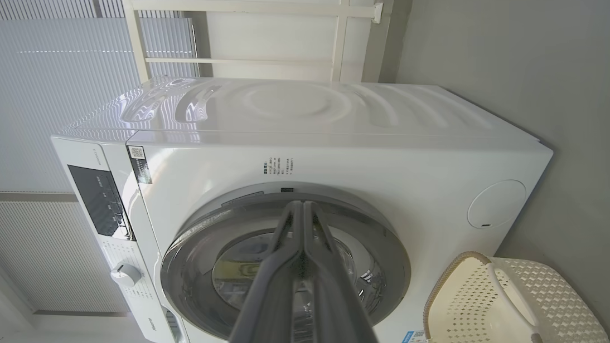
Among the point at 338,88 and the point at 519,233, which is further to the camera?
the point at 338,88

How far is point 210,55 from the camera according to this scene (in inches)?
41.06

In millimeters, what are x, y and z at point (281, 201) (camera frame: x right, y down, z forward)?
(-33, 42, 383)

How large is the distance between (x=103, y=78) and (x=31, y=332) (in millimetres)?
1999

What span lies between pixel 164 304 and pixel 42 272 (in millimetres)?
1824

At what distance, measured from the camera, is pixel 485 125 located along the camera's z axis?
48.5cm

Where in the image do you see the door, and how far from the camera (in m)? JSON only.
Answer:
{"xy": [390, 265], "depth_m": 0.452}

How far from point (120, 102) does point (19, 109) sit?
1145 millimetres

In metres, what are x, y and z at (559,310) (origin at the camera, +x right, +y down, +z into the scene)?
(0.330, 0.181, 0.353)

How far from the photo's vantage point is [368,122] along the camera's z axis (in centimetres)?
46.6

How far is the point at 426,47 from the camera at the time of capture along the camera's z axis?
819 mm

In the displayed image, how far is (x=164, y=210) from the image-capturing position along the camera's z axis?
1.394 ft

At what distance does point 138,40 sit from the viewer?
92.5cm

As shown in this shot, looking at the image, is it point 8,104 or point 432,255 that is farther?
point 8,104

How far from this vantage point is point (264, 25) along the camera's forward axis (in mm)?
1006

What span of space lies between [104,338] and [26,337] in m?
0.56

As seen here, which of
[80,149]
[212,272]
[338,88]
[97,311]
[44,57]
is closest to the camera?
[80,149]

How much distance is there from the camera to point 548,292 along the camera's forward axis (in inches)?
14.78
